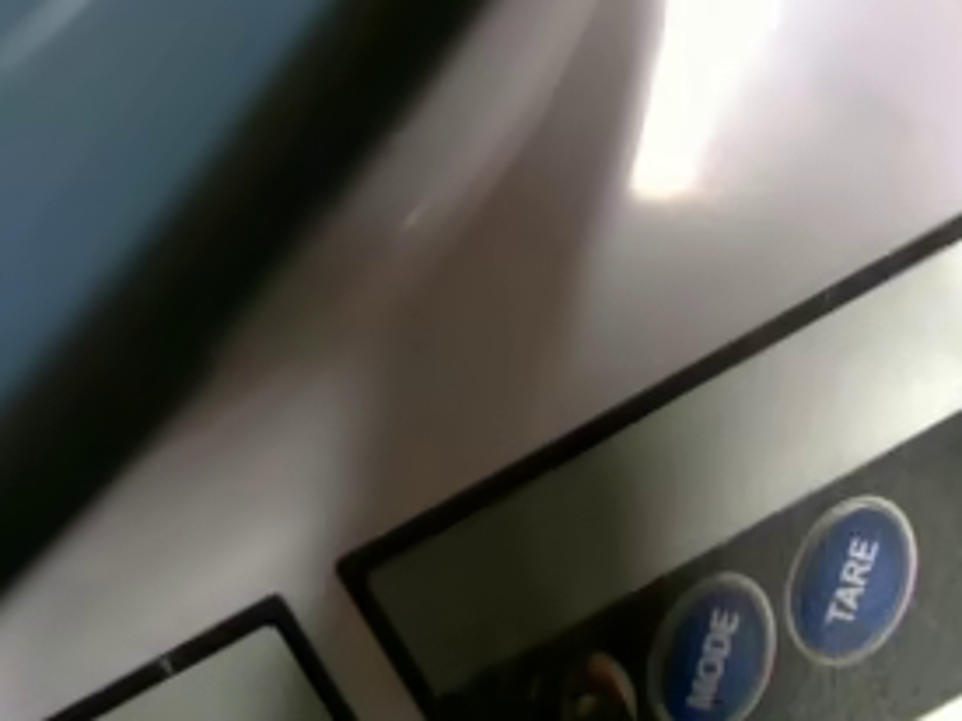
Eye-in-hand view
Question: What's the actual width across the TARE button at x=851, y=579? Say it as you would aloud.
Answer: One centimetre.

